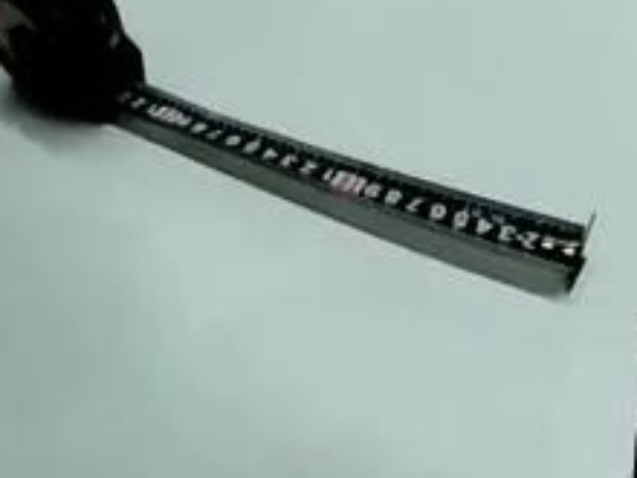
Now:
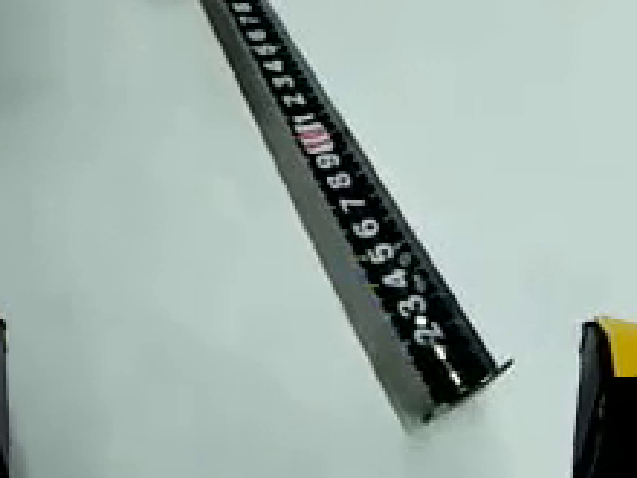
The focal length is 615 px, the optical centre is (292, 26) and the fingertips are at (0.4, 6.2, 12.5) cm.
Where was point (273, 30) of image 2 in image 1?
[241, 130]
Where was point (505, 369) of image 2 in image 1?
[588, 225]
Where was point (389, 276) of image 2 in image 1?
[478, 227]
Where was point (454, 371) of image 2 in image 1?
[566, 247]
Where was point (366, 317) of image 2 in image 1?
[485, 261]
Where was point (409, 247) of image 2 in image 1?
[474, 204]
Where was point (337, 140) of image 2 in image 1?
[364, 174]
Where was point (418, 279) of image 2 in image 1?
[496, 217]
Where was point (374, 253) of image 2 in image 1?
[456, 222]
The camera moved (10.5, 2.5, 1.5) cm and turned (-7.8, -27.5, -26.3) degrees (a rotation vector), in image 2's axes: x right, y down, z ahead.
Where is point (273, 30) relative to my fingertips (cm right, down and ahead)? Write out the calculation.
Same point in image 1: (241, 130)
Lens distortion: small
Corrected for the turn = (241, 130) rotated by (7.8, 27.5, 26.3) degrees = (513, 86)
Parallax in x = 513 − 273 = 240 px
Pixels from centre = 513 − 292 = 221 px
Depth = (focal length × move right − pixels from centre × move ahead) / parallax = (615 × 10.5 − 221 × 1.5) / 240 = (6457.5 − 331.5) / 240 = 6126 / 240 = 25.5 cm
Right of the camera = (x − centre x) × depth / focal length = (273 − 292) × 25.5 / 615 = -0.8 cm
Down from the camera = (y − centre y) × depth / focal length = (30 − 26) × 25.5 / 615 = 0.2 cm
From the fingertips = (right, down, depth) − fingertips = (-0.8, 0.2, 25.5) − (0.4, 6.2, 12.5) = (-1.2, -6.0, 13.0) cm
Between the fingers? no
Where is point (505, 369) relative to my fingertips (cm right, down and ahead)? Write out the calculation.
Same point in image 1: (588, 225)
Lens distortion: significant, but it mostly cancels in the depth
Corrected for the turn = (588, 225) rotated by (7.8, 27.5, 26.3) degrees = (883, 423)
Parallax in x = 883 − 505 = 378 px
Pixels from centre = 883 − 292 = 591 px
Depth = (focal length × move right − pixels from centre × move ahead) / parallax = (615 × 10.5 − 591 × 1.5) / 378 = (6457.5 − 886.5) / 378 = 5571 / 378 = 14.7 cm
Right of the camera ≈ 6.0 cm
Down from the camera ≈ 9.7 cm
From the fingertips = (right, down, depth) − fingertips = (6.0, 9.7, 14.7) − (0.4, 6.2, 12.5) = (5.6, 3.5, 2.2) cm
Between the fingers? no
